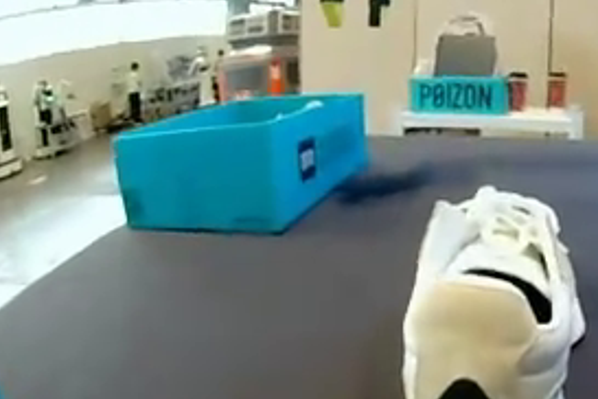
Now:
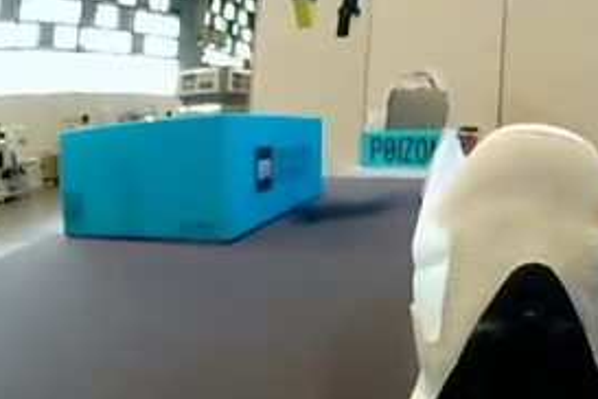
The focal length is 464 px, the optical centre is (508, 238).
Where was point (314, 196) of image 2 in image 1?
[359, 168]
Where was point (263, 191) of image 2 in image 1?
[308, 179]
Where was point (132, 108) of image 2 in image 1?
[182, 51]
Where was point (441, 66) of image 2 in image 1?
[489, 11]
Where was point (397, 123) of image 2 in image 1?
[446, 70]
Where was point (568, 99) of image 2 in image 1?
out of view
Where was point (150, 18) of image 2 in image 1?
out of view
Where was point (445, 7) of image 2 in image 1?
out of view
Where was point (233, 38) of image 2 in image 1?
out of view
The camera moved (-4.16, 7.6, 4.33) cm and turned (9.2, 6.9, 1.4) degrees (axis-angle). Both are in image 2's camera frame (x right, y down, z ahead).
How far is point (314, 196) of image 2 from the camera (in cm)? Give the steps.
In image 1: (359, 168)
Lens distortion: too large to triangulate
Depth by eye ≈ 73.7 cm
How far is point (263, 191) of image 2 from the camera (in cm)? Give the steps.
In image 1: (308, 179)
Lens distortion: too large to triangulate
Depth by eye ≈ 52.5 cm
